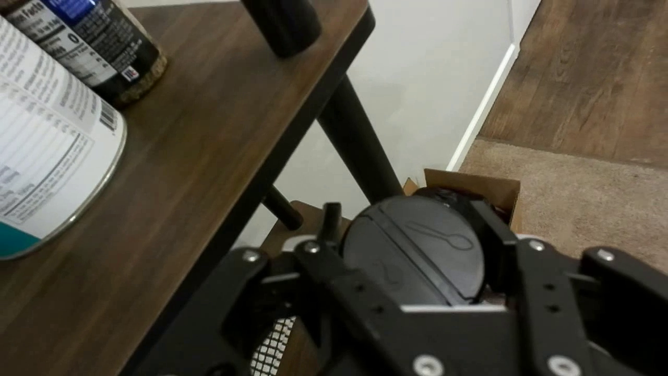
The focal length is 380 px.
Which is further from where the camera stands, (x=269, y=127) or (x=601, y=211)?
(x=601, y=211)

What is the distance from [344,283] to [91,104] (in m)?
0.18

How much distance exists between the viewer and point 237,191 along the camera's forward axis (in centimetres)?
15.5

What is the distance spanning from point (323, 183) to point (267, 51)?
70.3cm

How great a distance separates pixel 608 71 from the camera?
1.46 metres

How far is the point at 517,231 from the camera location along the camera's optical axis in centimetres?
108.0

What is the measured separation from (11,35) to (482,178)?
106.0 centimetres

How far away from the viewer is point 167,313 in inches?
5.50

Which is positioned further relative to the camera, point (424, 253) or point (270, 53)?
point (270, 53)

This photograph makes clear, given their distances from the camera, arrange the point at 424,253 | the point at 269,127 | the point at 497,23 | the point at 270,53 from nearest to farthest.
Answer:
the point at 424,253 → the point at 269,127 → the point at 270,53 → the point at 497,23

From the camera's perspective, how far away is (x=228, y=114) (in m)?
0.19

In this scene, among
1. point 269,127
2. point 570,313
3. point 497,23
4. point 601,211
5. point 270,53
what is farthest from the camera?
point 497,23

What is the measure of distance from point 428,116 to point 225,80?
108.8 cm

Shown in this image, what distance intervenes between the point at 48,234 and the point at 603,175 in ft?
4.87

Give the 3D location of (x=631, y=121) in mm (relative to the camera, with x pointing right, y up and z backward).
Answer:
(1017, 231, -1320)

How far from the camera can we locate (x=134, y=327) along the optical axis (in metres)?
0.14

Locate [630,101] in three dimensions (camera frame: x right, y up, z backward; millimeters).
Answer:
(1045, 310, -1361)

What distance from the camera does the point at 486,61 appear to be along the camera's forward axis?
1.47 metres

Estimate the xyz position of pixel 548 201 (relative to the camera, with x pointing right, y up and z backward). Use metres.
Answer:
(0.715, -0.044, -1.294)

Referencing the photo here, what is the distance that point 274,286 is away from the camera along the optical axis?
0.11 metres

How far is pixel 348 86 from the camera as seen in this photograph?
0.732 feet

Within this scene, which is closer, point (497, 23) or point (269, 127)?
point (269, 127)

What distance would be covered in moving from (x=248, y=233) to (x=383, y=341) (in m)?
0.67
